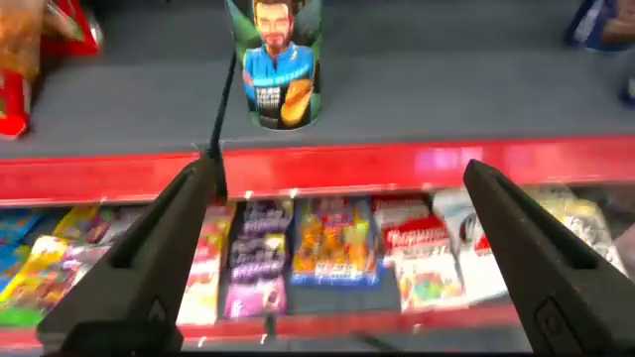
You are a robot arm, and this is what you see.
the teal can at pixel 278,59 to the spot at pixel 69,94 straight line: 0.237 metres
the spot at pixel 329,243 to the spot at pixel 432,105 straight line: 0.382 metres
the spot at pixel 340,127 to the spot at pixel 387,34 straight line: 0.188 metres
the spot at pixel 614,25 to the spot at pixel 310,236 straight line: 0.506 metres
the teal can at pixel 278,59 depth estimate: 0.223 metres
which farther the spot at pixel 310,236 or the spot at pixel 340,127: The spot at pixel 310,236
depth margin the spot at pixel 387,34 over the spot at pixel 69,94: 0.067 metres
